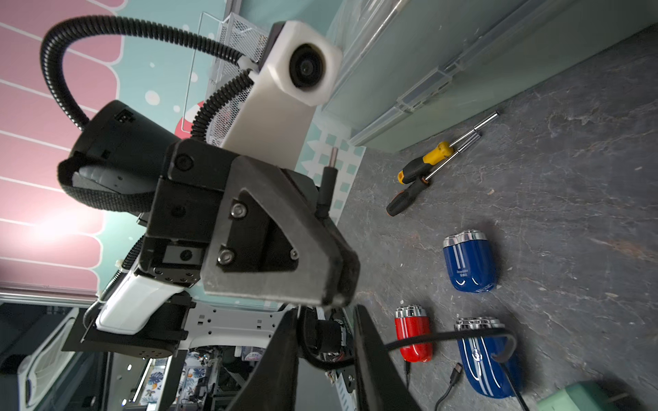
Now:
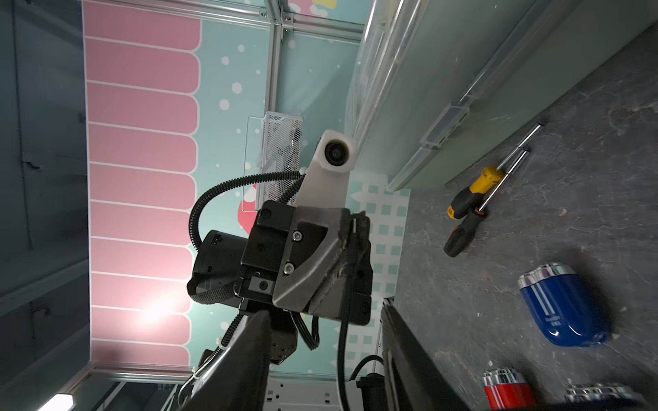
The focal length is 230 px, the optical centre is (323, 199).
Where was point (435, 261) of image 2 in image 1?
[374, 218]
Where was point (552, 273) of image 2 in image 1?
[471, 238]
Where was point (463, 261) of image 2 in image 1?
[399, 221]
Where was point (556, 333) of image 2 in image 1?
[462, 282]
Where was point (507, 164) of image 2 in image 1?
[459, 143]
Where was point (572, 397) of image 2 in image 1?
[459, 325]
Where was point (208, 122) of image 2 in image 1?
[144, 0]
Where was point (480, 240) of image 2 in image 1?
[419, 205]
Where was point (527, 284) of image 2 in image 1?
[451, 244]
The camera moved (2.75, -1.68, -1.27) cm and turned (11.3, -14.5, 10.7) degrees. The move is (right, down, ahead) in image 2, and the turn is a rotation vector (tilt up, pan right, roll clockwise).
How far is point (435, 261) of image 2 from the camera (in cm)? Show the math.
In image 1: (374, 218)
Lens distortion: small
With the camera's turn undone = (374, 218) rotated by (-11.3, 14.5, -10.7) degrees = (451, 252)
Shift in x = 451 - 435 = 16 px
Pixels from centre = 451 - 323 = 128 px
Depth = (focal length * move right - pixels from centre * move ahead) / shift = (230 * 2.75 - 128 * (-1.27)) / 16 = (632.5 - (-162.56)) / 16 = 795.06 / 16 = 49.7 cm
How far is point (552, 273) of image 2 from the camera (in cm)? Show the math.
In image 1: (471, 238)
Lens distortion: small
With the camera's turn undone = (471, 238) rotated by (-11.3, 14.5, -10.7) degrees = (595, 259)
Shift in x = 595 - 552 = 43 px
Pixels from centre = 595 - 323 = 272 px
Depth = (focal length * move right - pixels from centre * move ahead) / shift = (230 * 2.75 - 272 * (-1.27)) / 43 = (632.5 - (-345.44)) / 43 = 977.94 / 43 = 22.7 cm
